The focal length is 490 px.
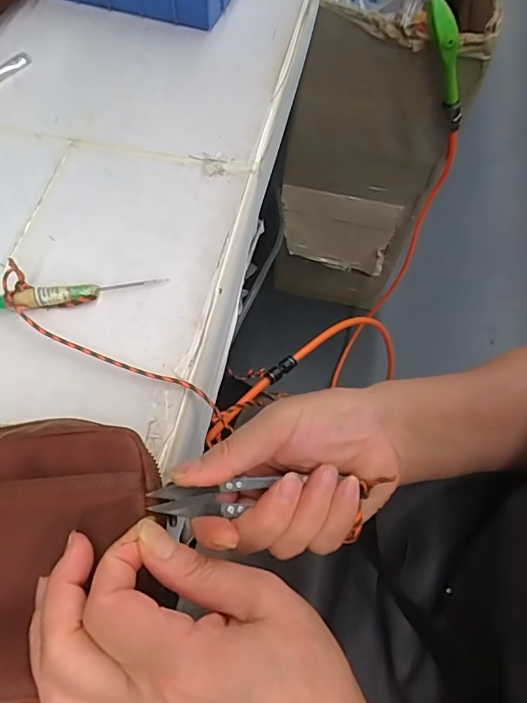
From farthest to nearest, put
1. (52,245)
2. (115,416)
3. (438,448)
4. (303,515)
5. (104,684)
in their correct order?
(52,245) > (115,416) > (438,448) > (303,515) > (104,684)

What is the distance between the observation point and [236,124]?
40.9 centimetres

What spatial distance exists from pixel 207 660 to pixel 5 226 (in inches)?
13.31

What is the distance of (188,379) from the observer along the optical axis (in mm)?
315

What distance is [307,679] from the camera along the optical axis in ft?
0.641

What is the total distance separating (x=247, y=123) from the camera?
16.21 inches

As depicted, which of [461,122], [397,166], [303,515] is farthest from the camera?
[397,166]

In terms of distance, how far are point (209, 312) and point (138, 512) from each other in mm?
149

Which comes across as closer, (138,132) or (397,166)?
(138,132)

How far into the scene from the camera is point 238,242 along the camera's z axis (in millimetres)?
365

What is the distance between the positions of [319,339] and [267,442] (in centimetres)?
33.1

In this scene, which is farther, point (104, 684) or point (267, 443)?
point (267, 443)

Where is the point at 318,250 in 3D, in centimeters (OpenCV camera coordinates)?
(10.6, -19.6, 94.6)

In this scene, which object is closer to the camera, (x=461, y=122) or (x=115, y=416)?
(x=115, y=416)

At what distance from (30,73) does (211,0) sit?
18.1 centimetres

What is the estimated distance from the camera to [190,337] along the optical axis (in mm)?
328

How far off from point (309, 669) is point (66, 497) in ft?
0.427

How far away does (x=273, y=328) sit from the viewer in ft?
3.909

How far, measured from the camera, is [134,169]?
39.5cm

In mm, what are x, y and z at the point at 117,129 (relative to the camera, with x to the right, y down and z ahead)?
(-125, -191, 413)

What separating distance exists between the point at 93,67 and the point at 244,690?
0.490 m

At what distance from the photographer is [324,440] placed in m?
0.242

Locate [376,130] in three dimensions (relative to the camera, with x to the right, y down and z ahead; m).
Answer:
(0.169, -0.330, 0.726)
